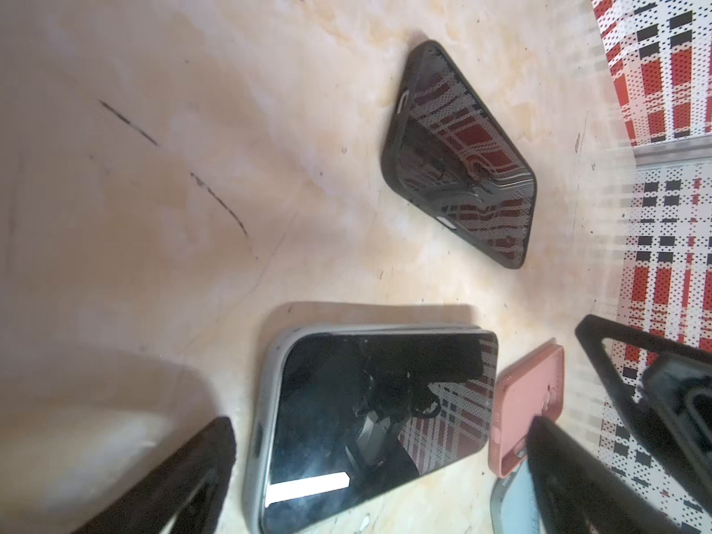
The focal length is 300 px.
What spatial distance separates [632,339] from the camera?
16.6 cm

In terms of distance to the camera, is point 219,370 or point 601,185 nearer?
point 219,370

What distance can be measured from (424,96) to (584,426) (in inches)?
20.89

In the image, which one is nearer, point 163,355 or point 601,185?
point 163,355

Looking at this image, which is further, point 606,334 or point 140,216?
point 606,334

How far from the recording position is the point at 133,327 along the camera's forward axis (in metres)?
0.089

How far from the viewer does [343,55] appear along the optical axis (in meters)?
0.123

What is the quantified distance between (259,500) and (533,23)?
0.334 metres

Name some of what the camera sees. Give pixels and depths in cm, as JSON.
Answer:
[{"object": "pale grey phone case", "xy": [265, 416], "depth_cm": 10.7}]

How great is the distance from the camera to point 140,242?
89 millimetres

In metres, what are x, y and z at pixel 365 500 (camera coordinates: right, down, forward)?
(0.005, 0.094, 0.131)

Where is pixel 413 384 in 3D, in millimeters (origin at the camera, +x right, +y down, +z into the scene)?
(28, 52, 142)

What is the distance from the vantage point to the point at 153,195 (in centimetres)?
8.9

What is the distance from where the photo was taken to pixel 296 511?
113 mm

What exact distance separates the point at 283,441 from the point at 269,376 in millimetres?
21

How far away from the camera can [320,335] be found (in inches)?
4.52

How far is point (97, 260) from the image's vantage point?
0.083 m

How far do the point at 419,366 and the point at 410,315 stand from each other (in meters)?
0.027
